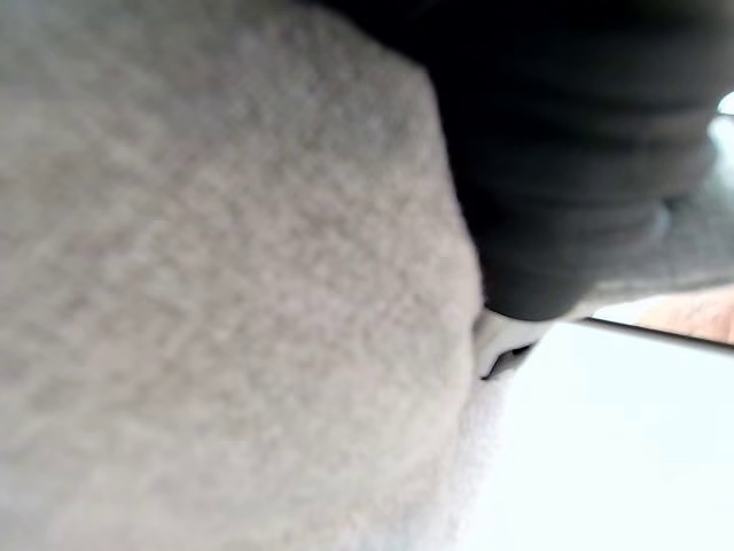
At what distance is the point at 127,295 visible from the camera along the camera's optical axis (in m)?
0.062

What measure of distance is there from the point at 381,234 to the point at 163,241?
0.041 m

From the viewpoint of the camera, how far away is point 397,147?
0.053 metres

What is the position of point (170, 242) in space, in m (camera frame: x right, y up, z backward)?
(-0.038, 0.008, -0.064)

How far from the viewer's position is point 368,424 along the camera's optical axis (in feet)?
0.194

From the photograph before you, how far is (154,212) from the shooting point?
0.062m

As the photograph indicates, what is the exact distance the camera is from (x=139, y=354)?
0.210ft

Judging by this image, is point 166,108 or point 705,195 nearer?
point 166,108

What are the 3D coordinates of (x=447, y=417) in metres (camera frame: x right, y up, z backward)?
(0.015, -0.027, -0.071)

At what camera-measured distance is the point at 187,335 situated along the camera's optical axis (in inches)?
2.63

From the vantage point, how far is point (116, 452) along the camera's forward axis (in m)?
0.045

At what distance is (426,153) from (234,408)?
0.155ft

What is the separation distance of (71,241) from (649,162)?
9.2 centimetres

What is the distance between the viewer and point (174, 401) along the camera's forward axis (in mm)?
55

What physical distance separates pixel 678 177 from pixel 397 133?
4.6cm

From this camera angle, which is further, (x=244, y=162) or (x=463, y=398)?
(x=463, y=398)

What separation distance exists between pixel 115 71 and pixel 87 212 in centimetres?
3.1

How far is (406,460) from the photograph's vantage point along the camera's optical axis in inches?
2.74

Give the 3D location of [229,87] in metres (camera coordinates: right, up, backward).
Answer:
(-0.018, 0.024, -0.042)

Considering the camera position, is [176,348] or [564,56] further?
[176,348]

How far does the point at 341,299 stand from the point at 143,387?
0.043 m
